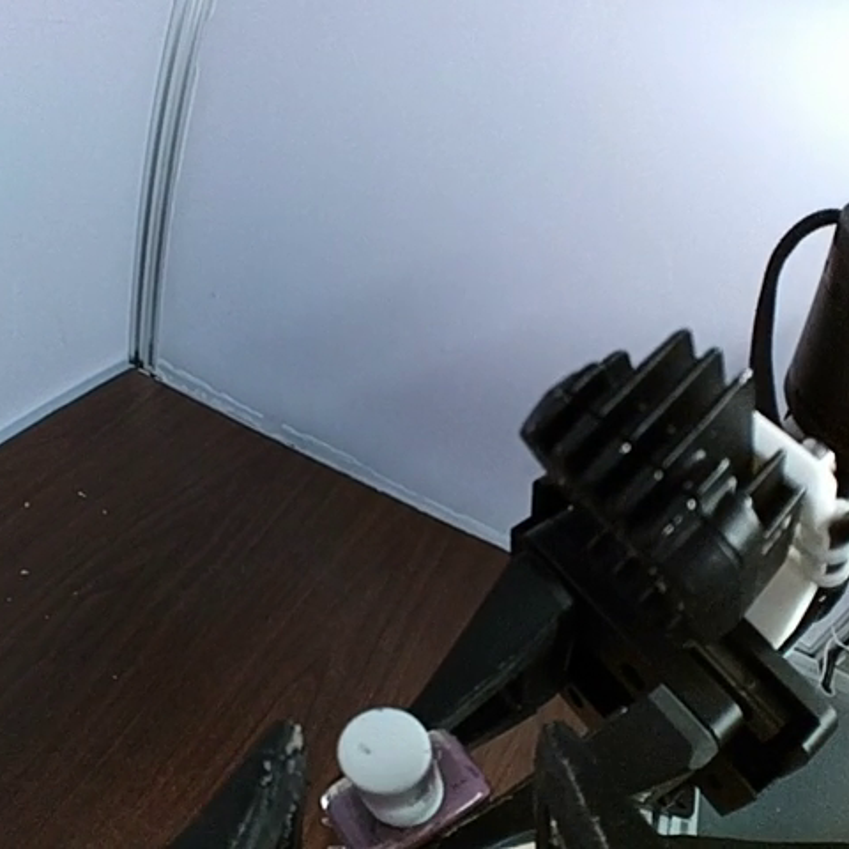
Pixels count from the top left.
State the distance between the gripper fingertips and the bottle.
7 millimeters
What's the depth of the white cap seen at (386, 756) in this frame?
90 millimeters
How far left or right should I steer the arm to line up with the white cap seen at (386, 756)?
6 millimeters left
